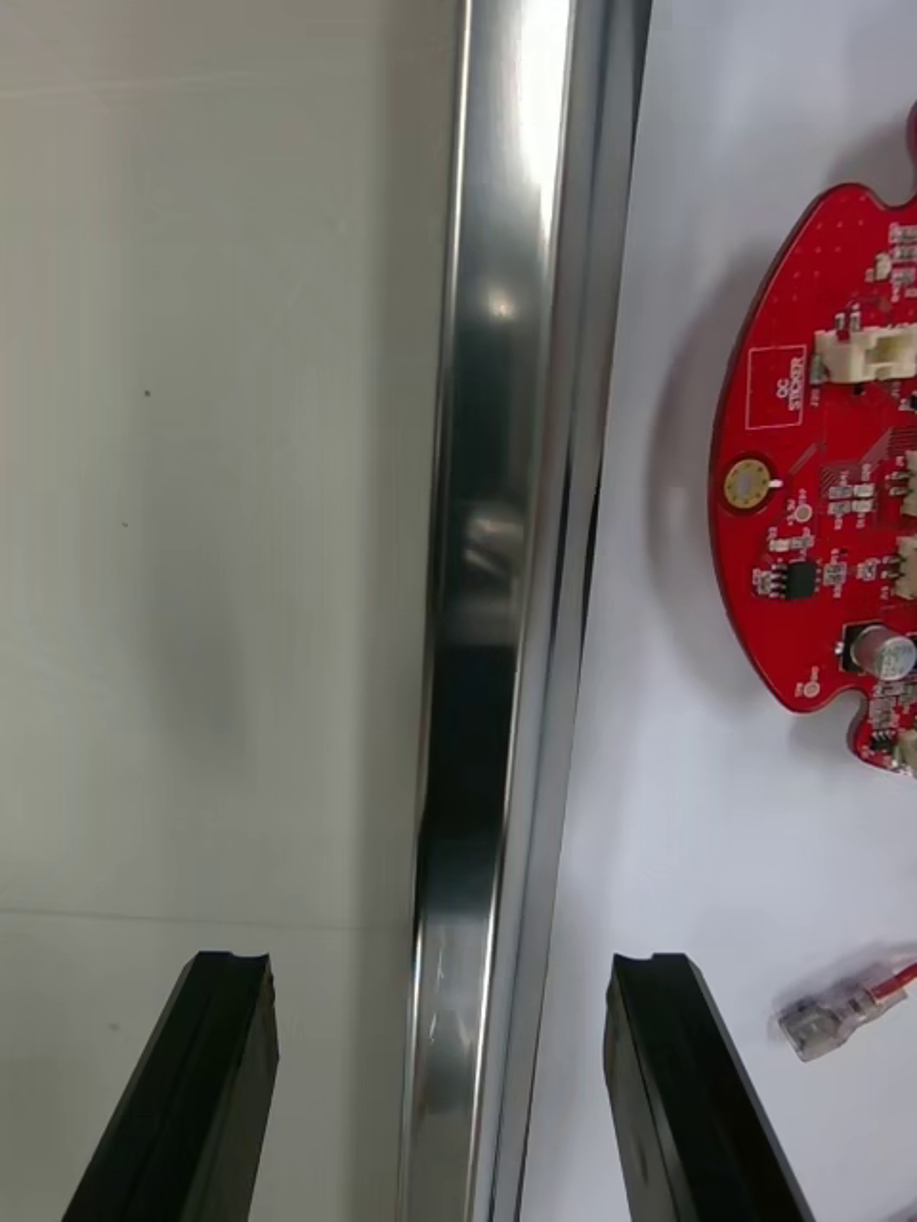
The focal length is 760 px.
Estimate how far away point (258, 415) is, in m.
0.106
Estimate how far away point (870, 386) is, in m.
0.090
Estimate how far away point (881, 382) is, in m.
0.090
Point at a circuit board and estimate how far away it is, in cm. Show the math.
Location: (812, 464)
Edges: (812, 205), (812, 711)
Span in the image = 711 - 205 = 506 px
Actual span ~ 6.3 cm
Distance = focal length * actual span / span in the image = 760 * 6.3 / 506 = 9.5 cm
